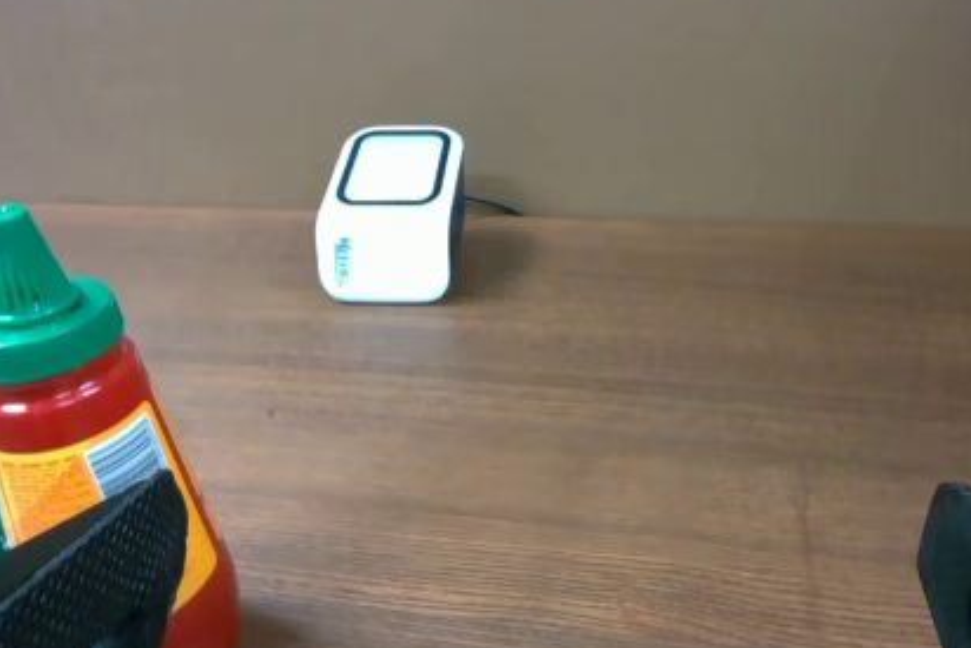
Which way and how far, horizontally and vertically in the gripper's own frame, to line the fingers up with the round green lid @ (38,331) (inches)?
left: 5.5 in / down: 1.5 in
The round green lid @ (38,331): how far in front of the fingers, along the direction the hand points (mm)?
104 mm
